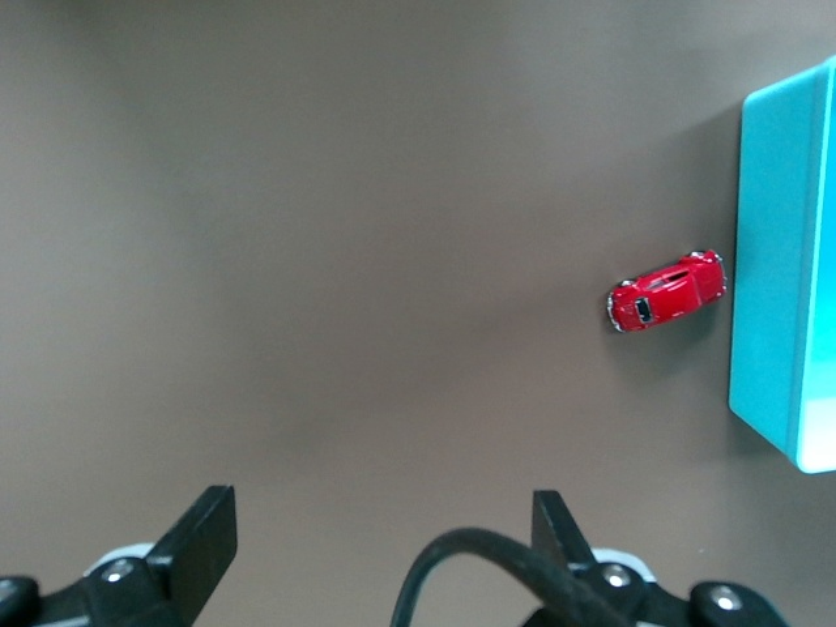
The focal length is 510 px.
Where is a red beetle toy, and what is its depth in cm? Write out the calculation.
Position in the image: (666, 290)
Opposite edges: (657, 270), (677, 318)
Size in the image = √((677 − 657)² + (318 − 270)²) = 52 px
Real size ≈ 4.1 cm
Depth = focal length × real size / size in the image = 510 × 4.1 / 52 = 40.2 cm
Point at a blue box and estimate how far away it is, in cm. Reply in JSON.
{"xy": [784, 261], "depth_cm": 35.4}
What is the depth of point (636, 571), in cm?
10.5
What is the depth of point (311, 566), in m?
0.472
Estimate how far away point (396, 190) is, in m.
0.396
